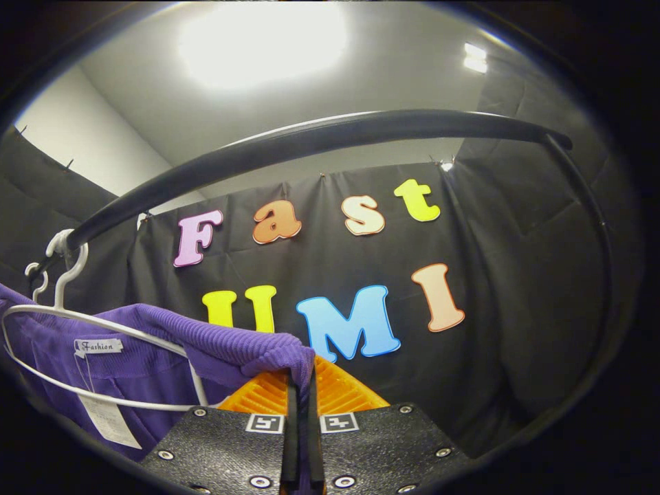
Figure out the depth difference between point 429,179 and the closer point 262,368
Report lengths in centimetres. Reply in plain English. Taking point 262,368 as the reference, point 429,179 is farther away by 95.6 cm.
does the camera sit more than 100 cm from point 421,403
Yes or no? no
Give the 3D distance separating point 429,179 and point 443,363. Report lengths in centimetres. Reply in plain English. A straight line from point 429,179 to point 443,363 would be 99.0 cm long.
